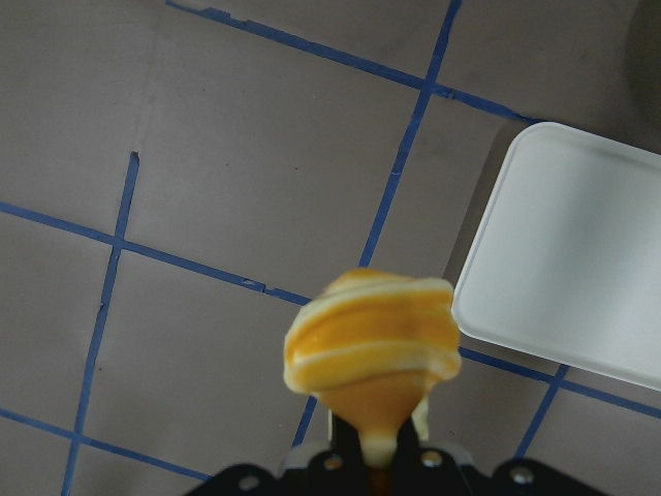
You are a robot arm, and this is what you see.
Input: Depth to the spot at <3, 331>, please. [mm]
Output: As far as I can tell, the spot at <3, 331> is 520 millimeters from the camera.
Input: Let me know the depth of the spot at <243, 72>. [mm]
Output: The distance from the camera to the spot at <243, 72> is 445 millimeters.
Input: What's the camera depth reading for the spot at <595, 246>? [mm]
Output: The distance from the camera to the spot at <595, 246> is 469 millimeters.
